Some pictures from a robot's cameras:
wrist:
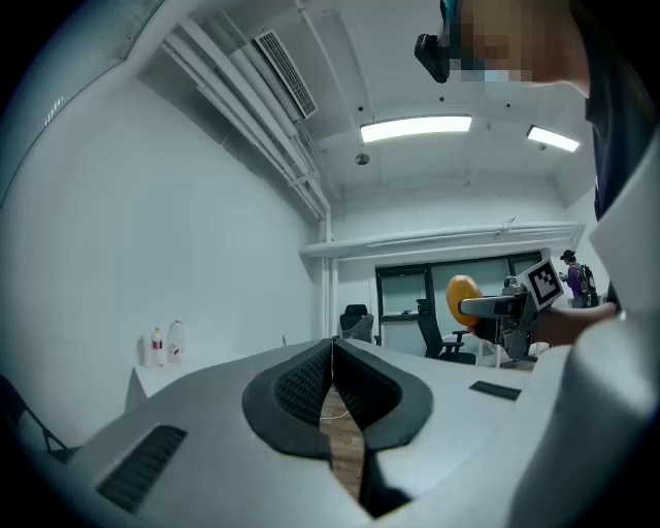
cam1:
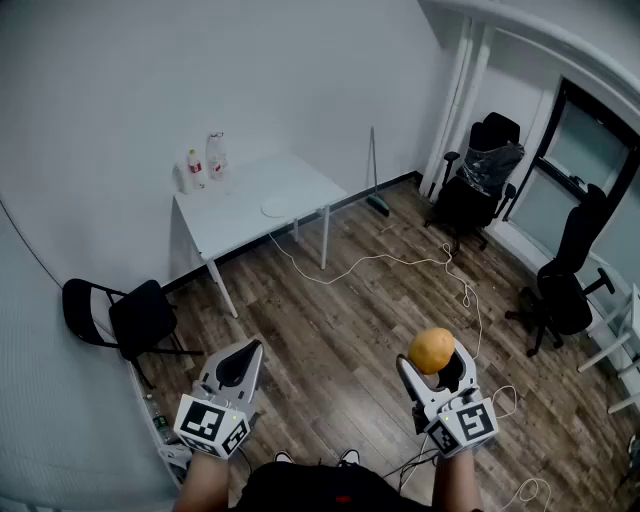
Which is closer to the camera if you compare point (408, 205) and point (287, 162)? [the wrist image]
Point (287, 162)
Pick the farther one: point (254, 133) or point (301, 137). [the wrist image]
Point (301, 137)
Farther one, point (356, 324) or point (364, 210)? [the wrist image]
Point (364, 210)
